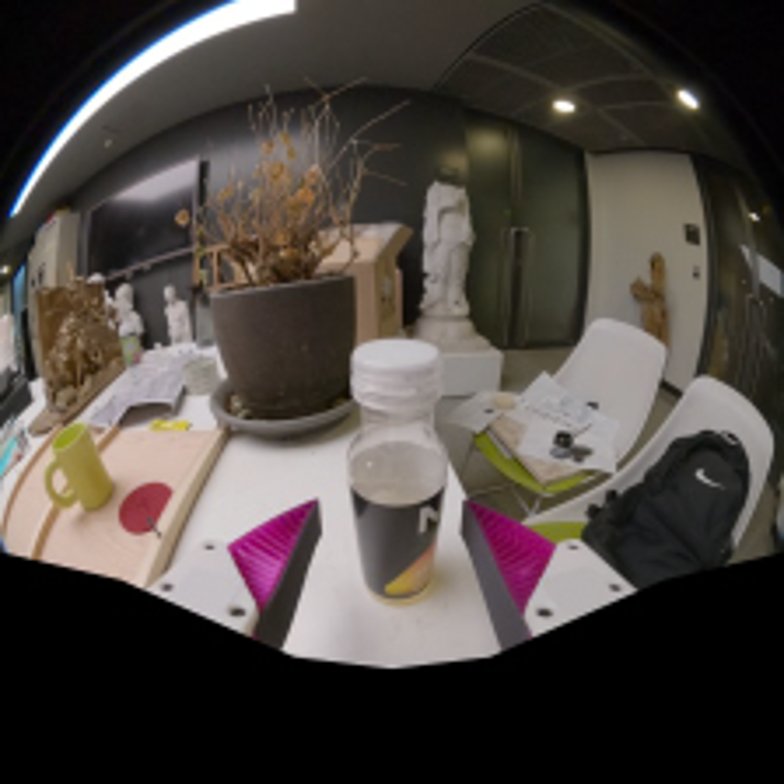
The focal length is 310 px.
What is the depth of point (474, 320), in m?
2.887
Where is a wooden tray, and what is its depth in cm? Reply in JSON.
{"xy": [169, 449], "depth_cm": 35.3}
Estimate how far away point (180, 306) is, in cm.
189.1
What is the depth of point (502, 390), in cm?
222.5
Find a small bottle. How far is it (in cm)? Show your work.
Pixel: (397, 467)
Edges: (348, 470), (446, 470)
Apparent size = 446 - 348 = 98 px
Physical size ≈ 4.8 cm
Distance = focal length × physical size / apparent size = 310 × 4.8 / 98 = 15.2 cm
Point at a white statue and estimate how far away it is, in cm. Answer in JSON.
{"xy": [176, 316], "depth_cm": 190.8}
